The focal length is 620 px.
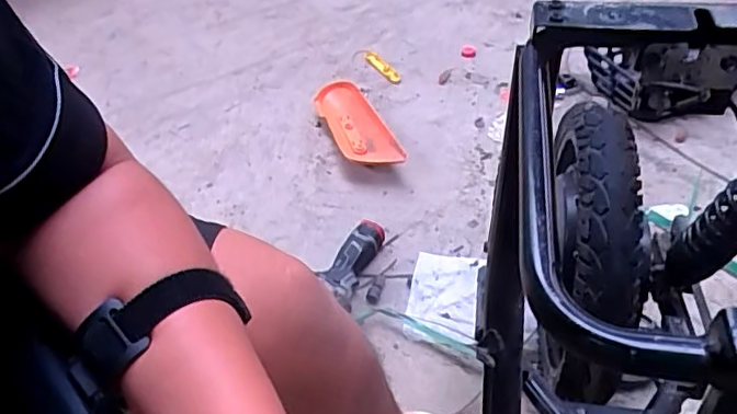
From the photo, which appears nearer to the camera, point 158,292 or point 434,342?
point 158,292

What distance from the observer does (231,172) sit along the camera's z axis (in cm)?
130.8

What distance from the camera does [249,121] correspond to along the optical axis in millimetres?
1391

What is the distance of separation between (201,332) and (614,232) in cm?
43.9

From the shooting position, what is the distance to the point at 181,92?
1.510m

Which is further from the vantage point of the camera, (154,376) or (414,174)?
(414,174)

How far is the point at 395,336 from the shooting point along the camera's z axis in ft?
3.250

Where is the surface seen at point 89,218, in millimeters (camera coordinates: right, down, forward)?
(-159, 7, 351)

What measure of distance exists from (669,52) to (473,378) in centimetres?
64.3

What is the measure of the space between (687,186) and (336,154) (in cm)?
68.8

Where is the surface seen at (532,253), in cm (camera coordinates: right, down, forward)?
(7.8, 2.2, 29.5)

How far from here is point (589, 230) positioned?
622 mm

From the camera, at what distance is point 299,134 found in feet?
4.471

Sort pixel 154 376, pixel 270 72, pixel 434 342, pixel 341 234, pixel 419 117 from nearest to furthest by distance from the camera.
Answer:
pixel 154 376 → pixel 434 342 → pixel 341 234 → pixel 419 117 → pixel 270 72

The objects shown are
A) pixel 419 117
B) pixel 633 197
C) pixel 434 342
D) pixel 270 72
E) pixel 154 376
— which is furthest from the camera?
pixel 270 72

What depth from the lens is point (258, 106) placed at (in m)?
1.439

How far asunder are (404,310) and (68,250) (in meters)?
0.731

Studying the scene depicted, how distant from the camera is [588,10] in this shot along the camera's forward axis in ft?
1.382

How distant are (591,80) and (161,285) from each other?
1.230 meters

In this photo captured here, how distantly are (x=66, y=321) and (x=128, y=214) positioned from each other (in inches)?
2.64

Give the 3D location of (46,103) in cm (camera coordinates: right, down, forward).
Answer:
(-16.1, -5.2, 30.9)

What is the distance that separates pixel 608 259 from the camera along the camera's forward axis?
2.010ft

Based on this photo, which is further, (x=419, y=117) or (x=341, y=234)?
(x=419, y=117)
